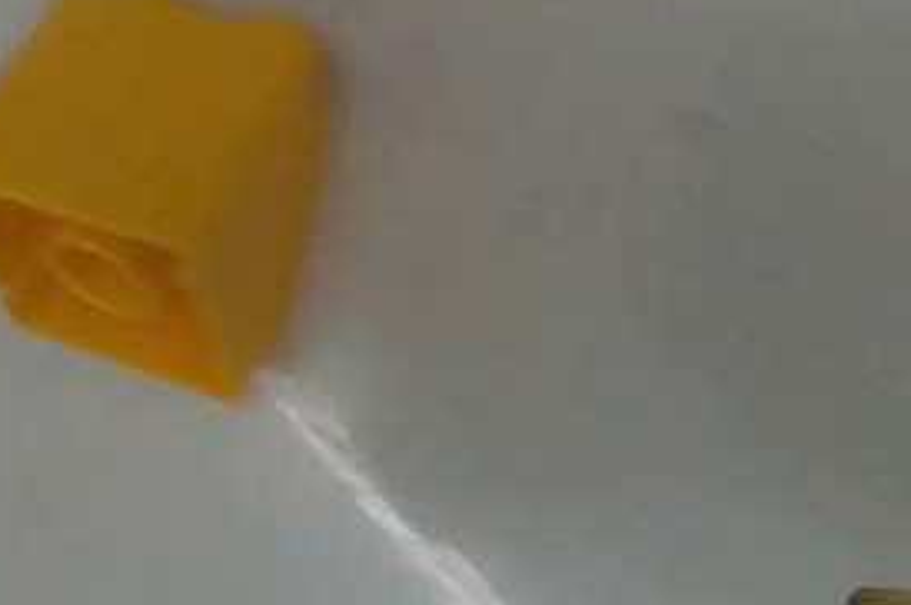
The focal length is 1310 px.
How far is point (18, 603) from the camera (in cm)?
16.8
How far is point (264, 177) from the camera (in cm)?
13.6
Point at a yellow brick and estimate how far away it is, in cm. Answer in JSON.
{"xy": [137, 184], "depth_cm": 13.2}
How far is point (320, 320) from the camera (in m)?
0.152
